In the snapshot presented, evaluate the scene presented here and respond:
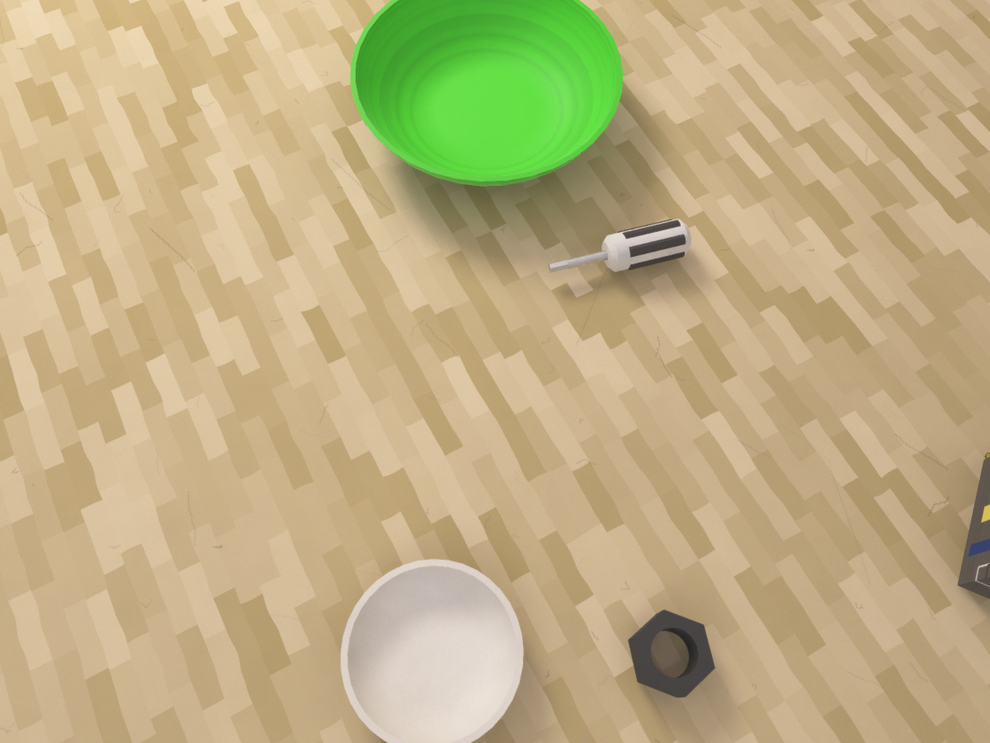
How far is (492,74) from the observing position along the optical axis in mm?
490

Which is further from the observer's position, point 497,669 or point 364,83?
point 364,83

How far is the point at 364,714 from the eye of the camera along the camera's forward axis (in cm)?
33.1

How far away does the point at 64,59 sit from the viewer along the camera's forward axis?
1.626 ft

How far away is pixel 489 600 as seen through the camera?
0.36 meters

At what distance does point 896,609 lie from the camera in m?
0.37

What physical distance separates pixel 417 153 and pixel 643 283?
0.494 feet

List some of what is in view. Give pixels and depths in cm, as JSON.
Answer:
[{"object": "nut", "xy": [693, 644], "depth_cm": 35.0}, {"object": "screwdriver", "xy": [637, 247], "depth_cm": 42.2}]

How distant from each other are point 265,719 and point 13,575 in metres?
0.14

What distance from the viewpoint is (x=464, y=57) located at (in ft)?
1.62

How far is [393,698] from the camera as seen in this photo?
0.35 m

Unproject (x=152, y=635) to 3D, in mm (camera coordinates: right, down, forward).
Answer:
(-158, 122, 361)

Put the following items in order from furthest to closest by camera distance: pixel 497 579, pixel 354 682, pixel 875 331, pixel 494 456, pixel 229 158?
pixel 229 158 > pixel 875 331 > pixel 494 456 > pixel 497 579 > pixel 354 682

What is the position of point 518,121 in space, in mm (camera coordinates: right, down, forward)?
(14, -152, 476)

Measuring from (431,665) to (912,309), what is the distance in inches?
12.56

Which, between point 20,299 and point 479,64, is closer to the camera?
point 20,299

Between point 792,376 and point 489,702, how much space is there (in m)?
0.23

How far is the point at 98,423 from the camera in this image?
0.40 m
